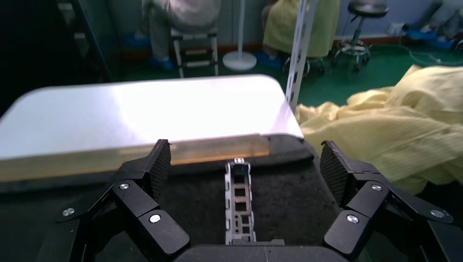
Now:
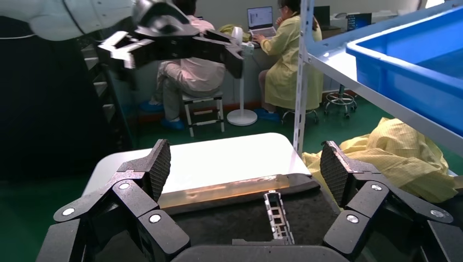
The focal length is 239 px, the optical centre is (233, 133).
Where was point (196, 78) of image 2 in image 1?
[186, 9]
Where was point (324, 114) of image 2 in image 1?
[331, 65]
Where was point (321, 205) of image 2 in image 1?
[311, 186]
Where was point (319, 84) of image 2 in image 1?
[331, 29]
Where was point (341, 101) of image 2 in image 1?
[353, 51]
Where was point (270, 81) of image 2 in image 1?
[273, 19]
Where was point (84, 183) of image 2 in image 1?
hidden
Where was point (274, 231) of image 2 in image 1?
[229, 228]
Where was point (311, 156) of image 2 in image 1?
[308, 111]
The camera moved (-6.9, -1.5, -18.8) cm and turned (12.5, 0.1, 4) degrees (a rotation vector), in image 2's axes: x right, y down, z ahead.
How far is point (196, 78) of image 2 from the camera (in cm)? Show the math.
In image 1: (186, 9)
Lens distortion: small
With the camera's turn undone = (186, 9) rotated by (-12.5, -0.1, -4) degrees = (183, 72)
Shift in x = 183 - 196 = -13 px
Pixels from centre = 183 - 233 = -50 px
Depth = (focal length * move right - pixels from centre * move ahead) / shift = (239 * (-6.9) - (-50) * (-18.8)) / (-13) = (-1649.1 - 940) / (-13) = -2589.1 / (-13) = 199.2 cm
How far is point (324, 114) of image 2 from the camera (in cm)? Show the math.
In image 1: (331, 65)
Lens distortion: small
With the camera's turn undone = (331, 65) rotated by (-12.5, -0.1, -4) degrees = (324, 113)
Shift in y = 113 - 114 = -1 px, too small to triangulate
Depth: about 260.4 cm
